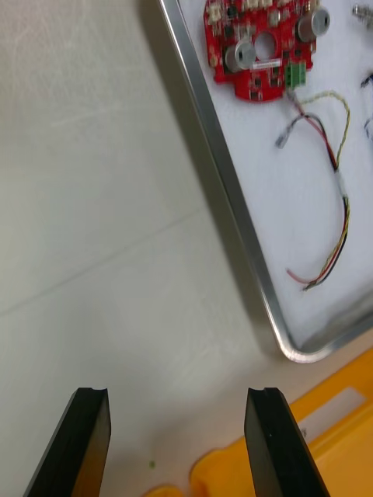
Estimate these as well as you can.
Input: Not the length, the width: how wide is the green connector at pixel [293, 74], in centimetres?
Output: about 1.6 centimetres
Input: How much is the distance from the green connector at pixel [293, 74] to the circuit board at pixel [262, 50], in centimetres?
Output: about 3.0 centimetres
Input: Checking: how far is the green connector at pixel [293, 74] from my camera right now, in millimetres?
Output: about 231 millimetres
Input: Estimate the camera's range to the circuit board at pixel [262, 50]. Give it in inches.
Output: about 9.1 inches
